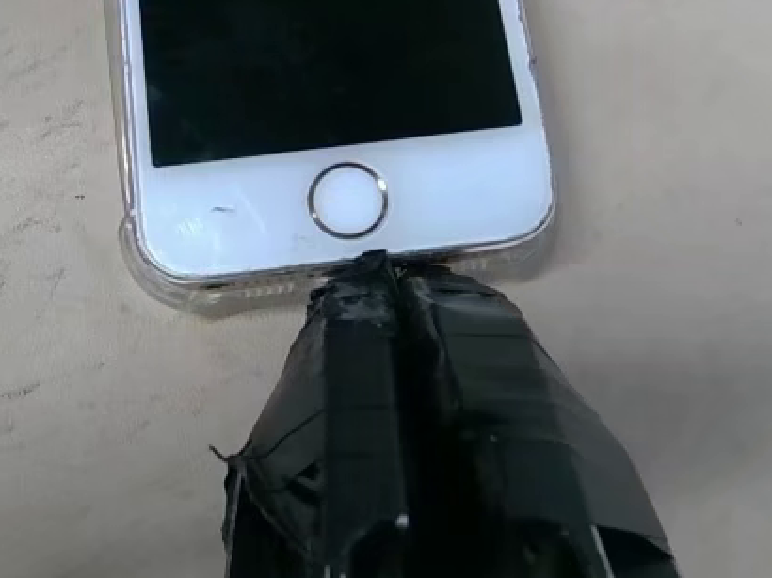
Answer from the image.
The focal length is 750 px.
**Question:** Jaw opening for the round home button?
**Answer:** 1.1 centimetres

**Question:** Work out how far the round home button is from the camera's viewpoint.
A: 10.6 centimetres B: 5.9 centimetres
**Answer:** A

